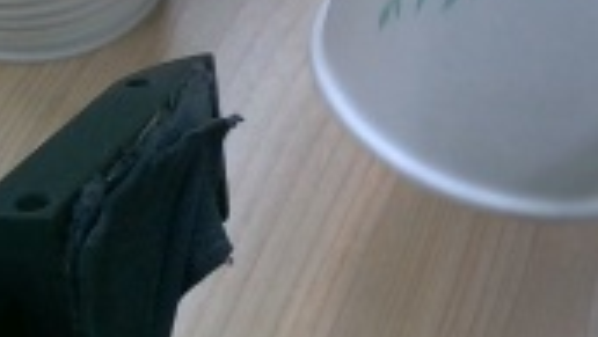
[INFO] foreground pick, the spot at [154, 175] vs the spot at [533, 248]: The spot at [154, 175].
[INFO] foreground pick, the spot at [252, 321] vs the spot at [498, 137]: The spot at [498, 137].
[INFO] the spot at [297, 317] camera range: 19.2 cm.
[INFO] distance from camera to the spot at [5, 64]: 21.4 cm.
[INFO] the spot at [29, 130] observed depth: 20.7 cm.
[INFO] the spot at [154, 175] ↔ the spot at [29, 130] distance: 14.0 cm.
